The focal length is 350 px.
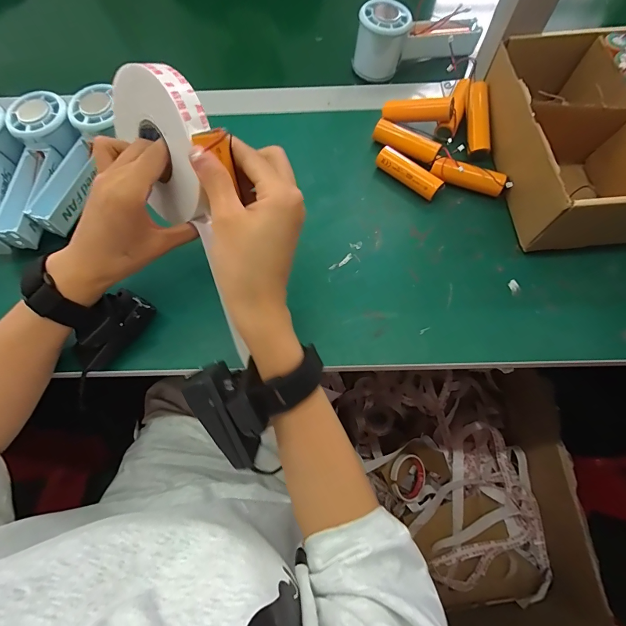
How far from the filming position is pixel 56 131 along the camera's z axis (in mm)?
338

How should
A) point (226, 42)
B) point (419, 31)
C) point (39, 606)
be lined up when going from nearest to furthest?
1. point (39, 606)
2. point (419, 31)
3. point (226, 42)

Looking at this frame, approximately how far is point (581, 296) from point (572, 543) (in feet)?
1.85

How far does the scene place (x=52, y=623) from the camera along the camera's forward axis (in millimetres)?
176

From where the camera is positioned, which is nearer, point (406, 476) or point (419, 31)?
point (419, 31)

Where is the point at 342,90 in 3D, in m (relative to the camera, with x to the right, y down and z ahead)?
(0.036, -0.268, 0.419)

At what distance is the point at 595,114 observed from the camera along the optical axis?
31.1 centimetres

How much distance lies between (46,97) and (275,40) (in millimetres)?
917

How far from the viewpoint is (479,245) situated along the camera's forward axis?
0.34 m

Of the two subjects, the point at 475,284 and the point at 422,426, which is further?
the point at 422,426

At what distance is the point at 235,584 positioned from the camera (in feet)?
0.66

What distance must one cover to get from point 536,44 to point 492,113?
2.67 inches

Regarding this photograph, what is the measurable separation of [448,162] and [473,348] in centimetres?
18.9

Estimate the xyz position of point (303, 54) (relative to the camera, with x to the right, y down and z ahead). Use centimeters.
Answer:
(-2.9, -80.2, 108.3)

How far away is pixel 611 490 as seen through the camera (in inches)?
28.05

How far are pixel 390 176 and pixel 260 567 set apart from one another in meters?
0.36

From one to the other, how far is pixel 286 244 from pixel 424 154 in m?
0.23

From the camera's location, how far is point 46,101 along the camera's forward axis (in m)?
0.34

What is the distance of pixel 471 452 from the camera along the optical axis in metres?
0.75

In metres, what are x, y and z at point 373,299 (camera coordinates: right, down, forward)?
(0.057, -0.013, 0.327)

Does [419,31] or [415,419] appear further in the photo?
[415,419]

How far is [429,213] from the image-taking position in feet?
1.17

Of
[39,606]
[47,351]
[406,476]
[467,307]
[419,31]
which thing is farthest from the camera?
[406,476]
